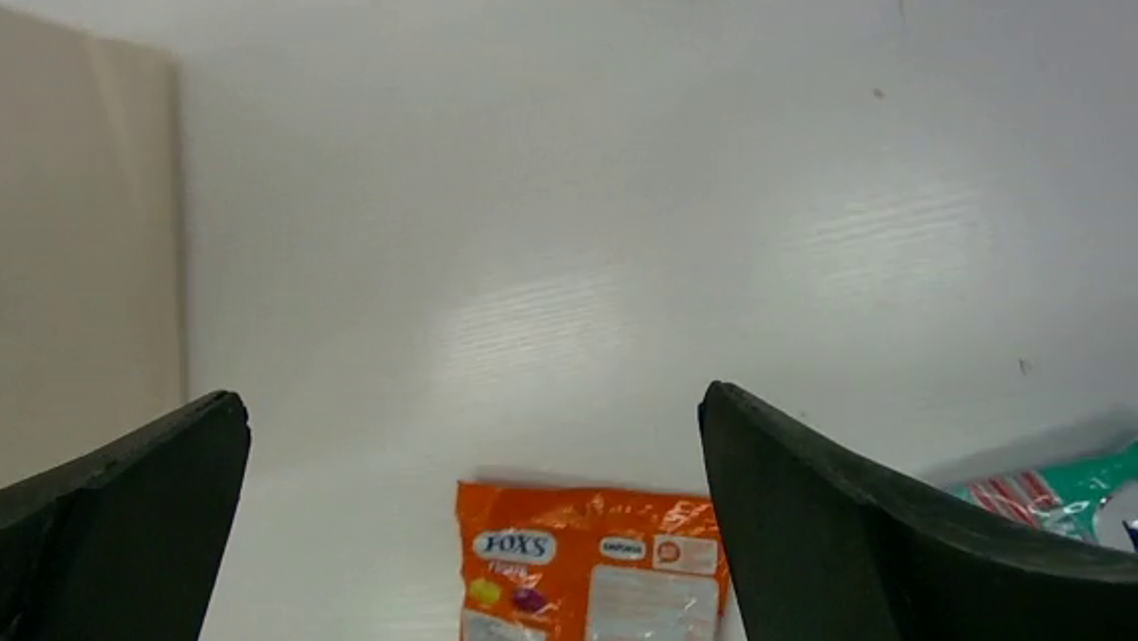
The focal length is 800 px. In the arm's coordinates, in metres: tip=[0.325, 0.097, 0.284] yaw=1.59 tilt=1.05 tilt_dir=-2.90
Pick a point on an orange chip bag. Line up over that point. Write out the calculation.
Orange chip bag: pixel (598, 587)
Where the gripper would land: (674, 404)
Gap right in the picture ≈ -0.038 m
Gap up in the picture ≈ -0.085 m
Picture right, in the arm's axes = (cos(yaw), sin(yaw)) = (cos(1.59), sin(1.59)) = (-0.019, 1.000)
Picture up, in the arm's axes = (-sin(yaw), cos(yaw)) = (-1.000, -0.019)
Move = gap right × picture right + gap up × picture up = -0.038 × (-0.019, 1.000) + (-0.085) × (-1.000, -0.019) = (0.086, -0.036) m
New position = tip + move = (0.325, 0.097) + (0.086, -0.036) = (0.411, 0.061) m
Distance to move = √(0.086² + (-0.036)²) = 0.093 m
Lined up before the move (within 0.02 m)? 0.093 ≥ 0.02, so no
